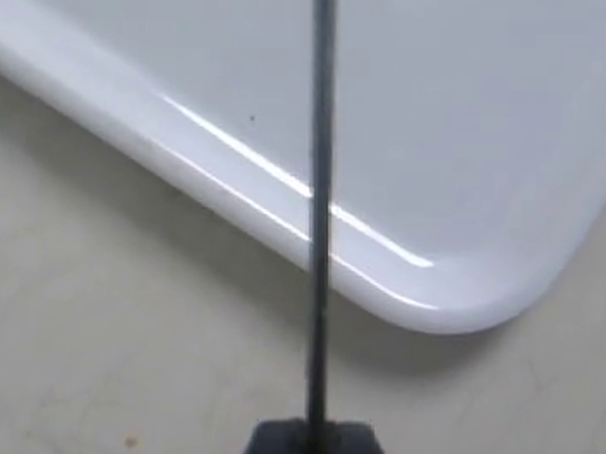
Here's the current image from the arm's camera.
### Estimate the real-world distance between the surface at [59, 52] and the surface at [268, 271].
6.9 cm

### Between the surface at [233, 390] and the surface at [449, 163], what's the distance?
7.4 cm

### What depth does the camera see the surface at [202, 318] at?
19.9 cm

### distance camera the surface at [59, 50]
19.8 cm

### How far apart, point to point, are the surface at [574, 397] and the surface at [59, 50]?
14.5 cm

### What's the camera depth reading for the surface at [268, 271]?
20.1 cm

### I want to know how far the surface at [449, 163] is from the camera.
20.3 cm

### Estimate the camera's range to the surface at [574, 397].
20.2 cm

